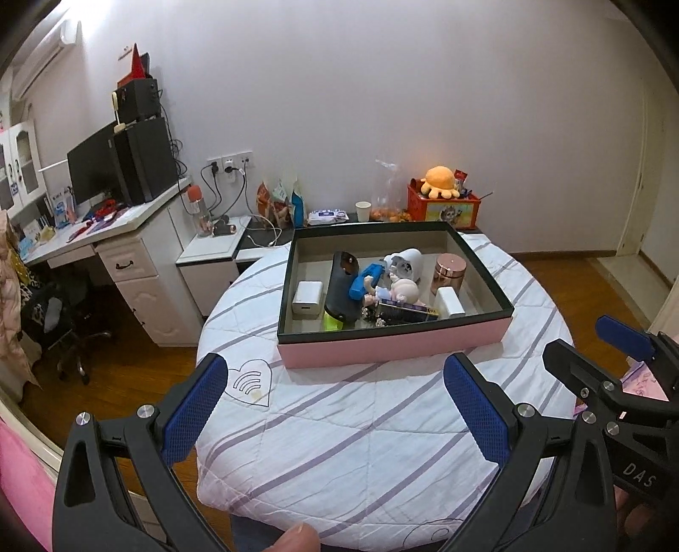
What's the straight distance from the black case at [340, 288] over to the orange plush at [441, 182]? Estimated: 99.2cm.
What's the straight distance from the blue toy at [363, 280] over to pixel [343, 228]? Estimated: 14.2cm.
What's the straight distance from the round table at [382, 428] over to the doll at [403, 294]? Estimated: 17.0cm.
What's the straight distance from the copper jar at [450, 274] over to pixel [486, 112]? Estimated: 129.0cm.
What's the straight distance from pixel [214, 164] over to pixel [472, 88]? Estimated: 140.1cm.
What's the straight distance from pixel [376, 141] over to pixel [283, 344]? Estimated: 117.1cm.
